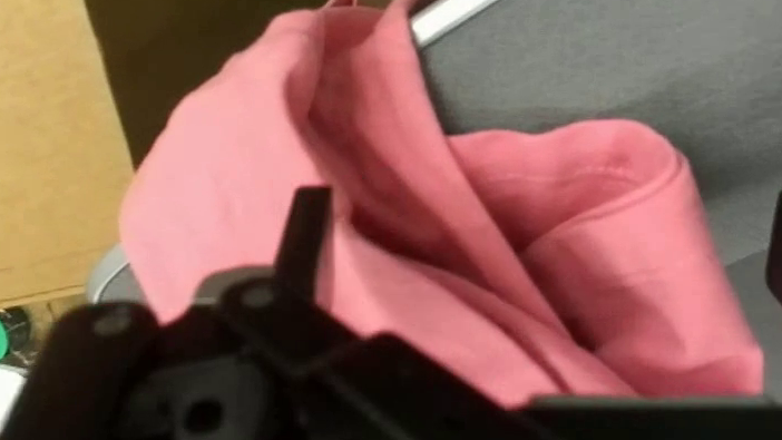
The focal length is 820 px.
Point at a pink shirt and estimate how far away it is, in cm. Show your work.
Position in the image: (518, 251)
Edge pixels: (174, 113), (712, 246)
Size in the image = √((712 - 174)² + (246 - 113)²) = 554 px
Physical size ≈ 14.3 cm
Distance from the camera = focal length · physical size / size in the image = 820 · 14.3 / 554 = 21.2 cm
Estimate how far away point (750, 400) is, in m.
0.098
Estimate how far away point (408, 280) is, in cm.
17.1
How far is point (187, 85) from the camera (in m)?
0.396
